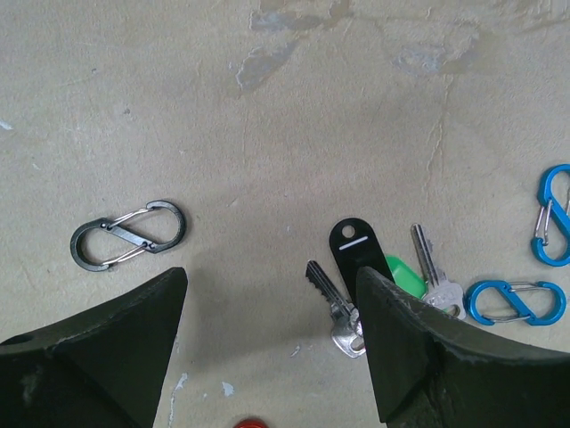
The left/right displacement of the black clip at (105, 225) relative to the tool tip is 0.073 meters left.
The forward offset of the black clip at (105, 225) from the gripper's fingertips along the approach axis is 0.019 meters.
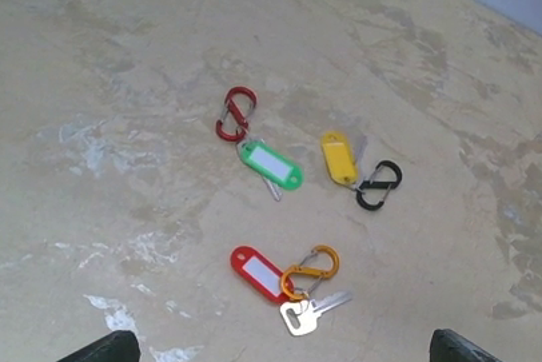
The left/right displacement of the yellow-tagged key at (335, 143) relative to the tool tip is 0.029 meters right.
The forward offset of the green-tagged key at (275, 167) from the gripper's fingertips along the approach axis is 0.221 meters.
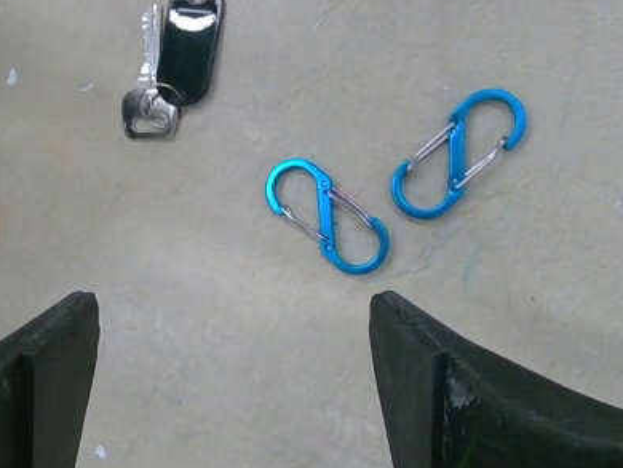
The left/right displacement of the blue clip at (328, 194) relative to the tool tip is 0.034 meters right.
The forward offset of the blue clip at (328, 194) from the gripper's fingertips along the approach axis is 0.072 meters.
